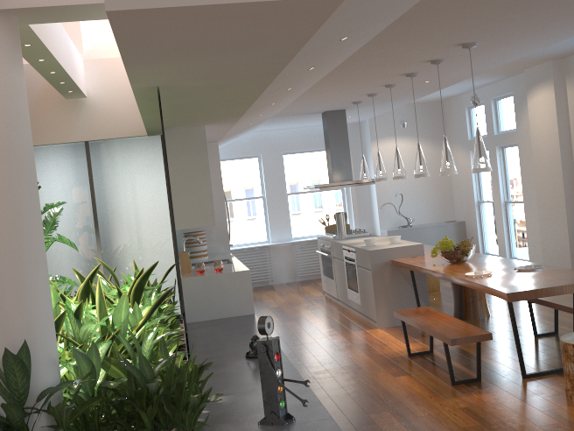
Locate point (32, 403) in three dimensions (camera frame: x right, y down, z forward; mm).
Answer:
(-1235, 913, 3837)

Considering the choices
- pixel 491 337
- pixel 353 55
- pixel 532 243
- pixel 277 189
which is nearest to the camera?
pixel 491 337

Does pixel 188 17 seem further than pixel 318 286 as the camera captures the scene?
No

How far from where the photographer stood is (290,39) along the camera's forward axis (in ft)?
11.9

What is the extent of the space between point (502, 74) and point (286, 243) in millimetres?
4739

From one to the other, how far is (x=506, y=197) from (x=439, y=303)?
8.13ft

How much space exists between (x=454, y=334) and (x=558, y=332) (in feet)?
6.12

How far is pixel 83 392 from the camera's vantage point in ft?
13.9

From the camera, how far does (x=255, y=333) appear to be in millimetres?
6669

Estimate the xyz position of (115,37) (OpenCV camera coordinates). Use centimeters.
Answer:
(-69, -72, 318)

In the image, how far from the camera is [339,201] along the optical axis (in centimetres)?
1313

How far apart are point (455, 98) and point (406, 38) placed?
279 inches

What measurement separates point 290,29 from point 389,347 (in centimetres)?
443

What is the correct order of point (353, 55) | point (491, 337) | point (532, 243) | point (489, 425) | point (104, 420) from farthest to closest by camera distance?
point (532, 243), point (353, 55), point (491, 337), point (489, 425), point (104, 420)

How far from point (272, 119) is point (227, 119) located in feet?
11.5

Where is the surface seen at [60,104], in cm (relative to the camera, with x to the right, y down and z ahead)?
(-229, -112, 795)

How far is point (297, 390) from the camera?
15.3ft

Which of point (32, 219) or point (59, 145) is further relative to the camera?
point (59, 145)

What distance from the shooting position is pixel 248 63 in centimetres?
417

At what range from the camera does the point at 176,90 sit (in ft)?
16.2

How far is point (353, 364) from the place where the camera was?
6.68 meters

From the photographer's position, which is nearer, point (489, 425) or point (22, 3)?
point (22, 3)

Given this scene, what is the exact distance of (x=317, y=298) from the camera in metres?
10.8
